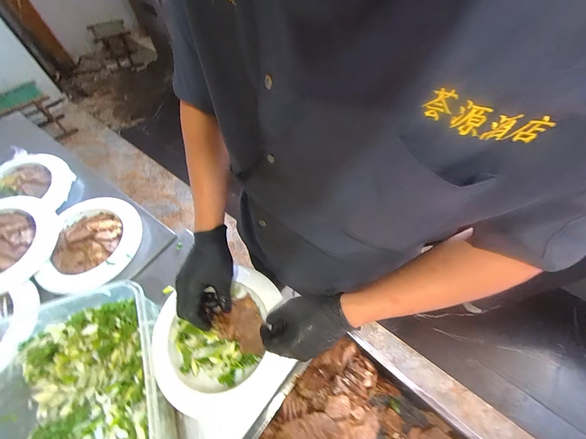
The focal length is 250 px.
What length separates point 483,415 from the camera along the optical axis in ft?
3.738

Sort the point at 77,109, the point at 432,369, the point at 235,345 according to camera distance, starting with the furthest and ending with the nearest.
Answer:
the point at 77,109, the point at 432,369, the point at 235,345

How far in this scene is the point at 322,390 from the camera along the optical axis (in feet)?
1.536

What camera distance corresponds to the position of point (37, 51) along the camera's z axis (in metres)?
1.637

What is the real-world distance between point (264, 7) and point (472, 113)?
180 millimetres

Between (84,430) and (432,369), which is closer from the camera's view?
(84,430)

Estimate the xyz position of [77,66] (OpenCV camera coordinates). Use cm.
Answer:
(-141.6, -100.7, 165.8)

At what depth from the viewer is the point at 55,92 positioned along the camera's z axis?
144.7cm

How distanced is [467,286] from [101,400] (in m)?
0.634

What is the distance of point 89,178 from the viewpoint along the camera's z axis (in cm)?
70.4

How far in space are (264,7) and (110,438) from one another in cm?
63.6

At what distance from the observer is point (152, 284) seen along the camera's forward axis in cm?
60.9

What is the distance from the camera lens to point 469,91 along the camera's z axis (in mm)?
171

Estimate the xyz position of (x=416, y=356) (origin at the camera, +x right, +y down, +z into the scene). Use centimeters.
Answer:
(60.9, 67.7, 124.3)

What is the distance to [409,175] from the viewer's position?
21.0 centimetres

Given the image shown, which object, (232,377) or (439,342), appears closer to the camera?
(232,377)

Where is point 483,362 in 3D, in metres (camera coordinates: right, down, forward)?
(0.973, 0.730, 1.288)

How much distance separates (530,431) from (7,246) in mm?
2069

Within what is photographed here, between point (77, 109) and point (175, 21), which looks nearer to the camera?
point (175, 21)

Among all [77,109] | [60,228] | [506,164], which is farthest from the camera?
[77,109]

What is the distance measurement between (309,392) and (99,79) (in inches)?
86.27

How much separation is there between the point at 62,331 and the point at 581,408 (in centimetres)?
212.5

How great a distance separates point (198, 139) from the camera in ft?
1.337
